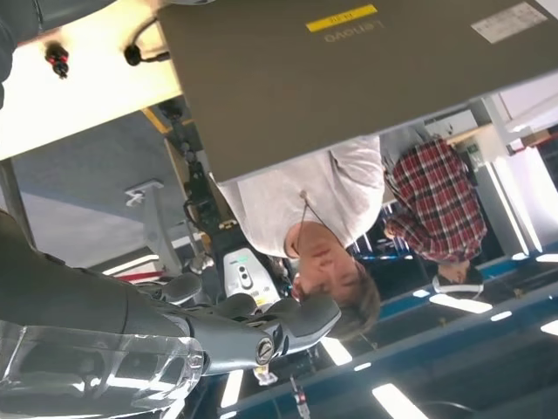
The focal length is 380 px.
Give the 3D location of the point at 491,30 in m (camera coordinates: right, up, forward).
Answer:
(0.195, 0.166, 0.364)

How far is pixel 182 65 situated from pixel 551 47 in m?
0.33

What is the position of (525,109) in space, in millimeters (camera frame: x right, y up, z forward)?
(352, 143, 568)

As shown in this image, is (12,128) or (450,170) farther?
(450,170)

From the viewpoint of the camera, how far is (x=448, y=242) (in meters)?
2.25

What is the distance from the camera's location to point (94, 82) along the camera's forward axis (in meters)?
0.48

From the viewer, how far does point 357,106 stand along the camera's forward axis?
326mm

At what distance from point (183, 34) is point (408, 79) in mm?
227

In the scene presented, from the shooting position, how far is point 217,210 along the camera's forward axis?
7.108 feet

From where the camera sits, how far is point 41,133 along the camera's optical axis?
54.9cm

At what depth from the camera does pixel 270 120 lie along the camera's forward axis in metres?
0.32

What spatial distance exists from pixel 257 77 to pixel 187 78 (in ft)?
0.22

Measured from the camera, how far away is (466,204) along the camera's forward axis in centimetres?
223.9

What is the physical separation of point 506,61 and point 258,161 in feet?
0.77

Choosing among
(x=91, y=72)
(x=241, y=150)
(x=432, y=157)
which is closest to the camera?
(x=241, y=150)

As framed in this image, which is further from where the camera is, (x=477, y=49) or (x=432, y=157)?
(x=432, y=157)

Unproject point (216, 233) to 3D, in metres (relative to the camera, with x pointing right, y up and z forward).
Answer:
(-0.362, -0.139, 2.144)

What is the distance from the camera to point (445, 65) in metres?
0.34

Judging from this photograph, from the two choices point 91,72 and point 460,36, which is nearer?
point 460,36

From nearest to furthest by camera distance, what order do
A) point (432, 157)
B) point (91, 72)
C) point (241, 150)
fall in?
point (241, 150)
point (91, 72)
point (432, 157)

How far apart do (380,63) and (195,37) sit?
18.4 cm

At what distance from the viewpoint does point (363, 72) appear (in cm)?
34.6

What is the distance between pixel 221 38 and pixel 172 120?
2.31 metres
